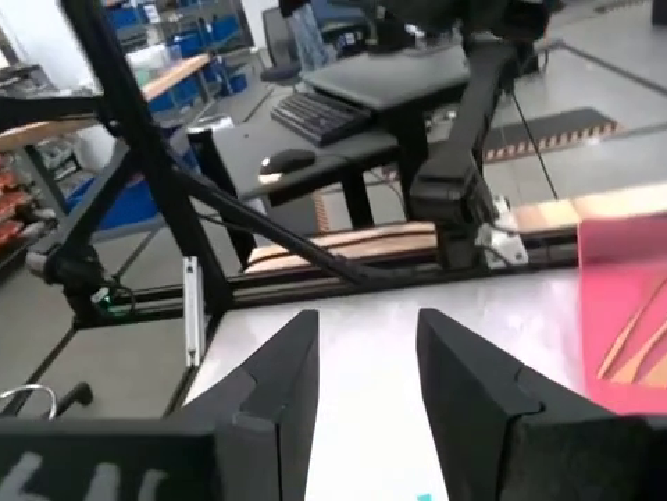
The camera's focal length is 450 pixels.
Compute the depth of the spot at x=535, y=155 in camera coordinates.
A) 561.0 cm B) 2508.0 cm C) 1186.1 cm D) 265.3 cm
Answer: D
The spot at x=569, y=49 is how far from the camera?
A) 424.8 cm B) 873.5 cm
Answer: A
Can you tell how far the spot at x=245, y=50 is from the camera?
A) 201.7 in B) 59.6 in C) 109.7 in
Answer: A
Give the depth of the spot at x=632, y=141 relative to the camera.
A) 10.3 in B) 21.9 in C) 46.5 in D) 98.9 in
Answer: D
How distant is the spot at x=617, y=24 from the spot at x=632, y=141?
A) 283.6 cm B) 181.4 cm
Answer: A
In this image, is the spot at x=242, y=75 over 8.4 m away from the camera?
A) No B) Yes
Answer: A
